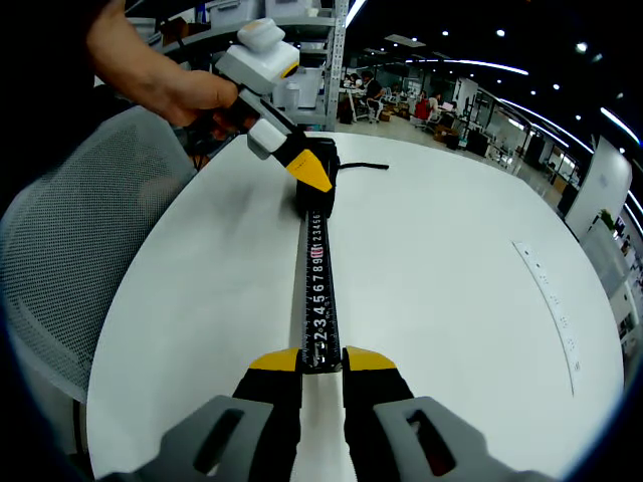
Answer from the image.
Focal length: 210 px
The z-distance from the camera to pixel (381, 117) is 378 centimetres.
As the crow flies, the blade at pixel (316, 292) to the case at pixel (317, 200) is 12 centimetres.
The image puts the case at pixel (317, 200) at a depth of 23 centimetres.
